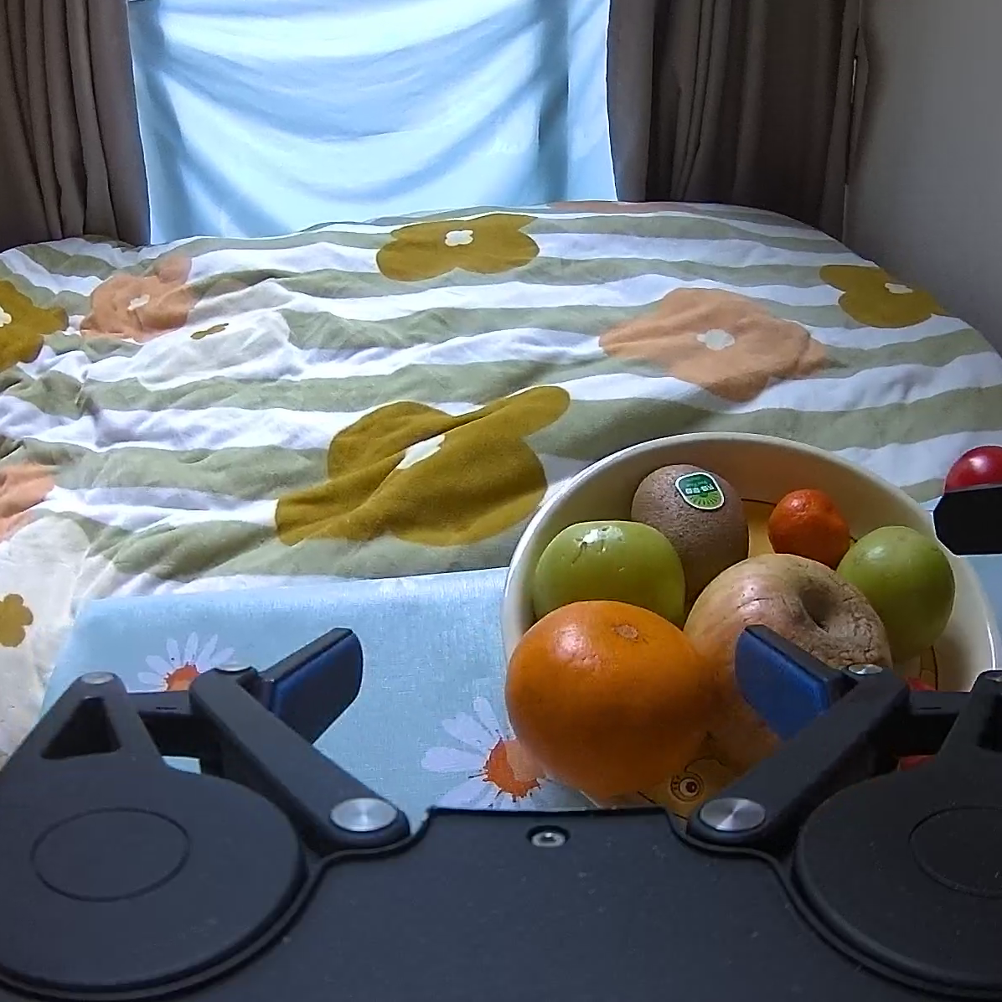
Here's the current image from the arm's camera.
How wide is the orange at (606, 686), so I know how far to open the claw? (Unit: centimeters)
5.1
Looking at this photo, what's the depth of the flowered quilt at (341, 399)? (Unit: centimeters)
70.2
